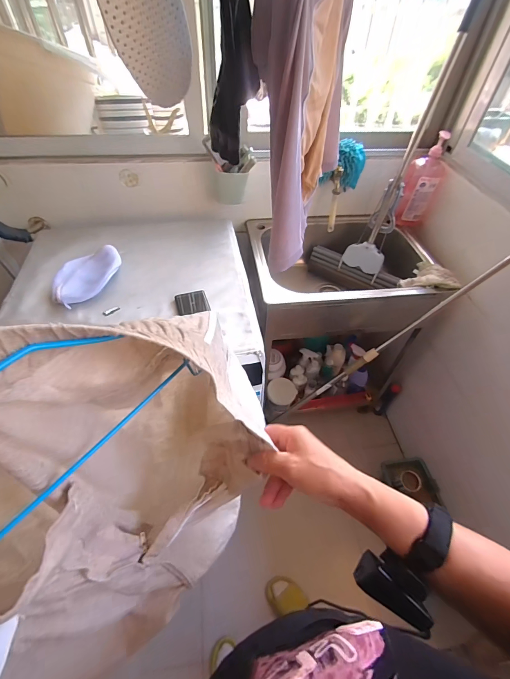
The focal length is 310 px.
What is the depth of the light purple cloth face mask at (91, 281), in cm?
78.8
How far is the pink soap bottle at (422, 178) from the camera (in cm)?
106.8
